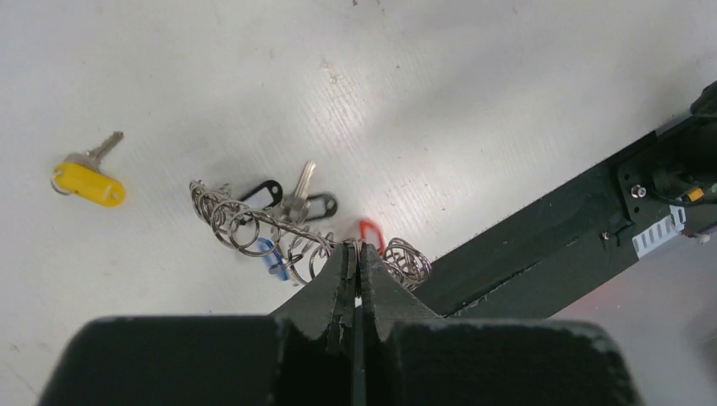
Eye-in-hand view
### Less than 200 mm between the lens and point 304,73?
no

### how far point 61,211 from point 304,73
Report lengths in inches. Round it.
Approximately 9 in.

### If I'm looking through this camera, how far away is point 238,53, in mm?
284 mm.

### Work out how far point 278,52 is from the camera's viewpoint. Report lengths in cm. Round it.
It's about 29 cm away.

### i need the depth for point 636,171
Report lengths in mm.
Maybe 369 mm.

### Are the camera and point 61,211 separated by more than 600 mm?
no

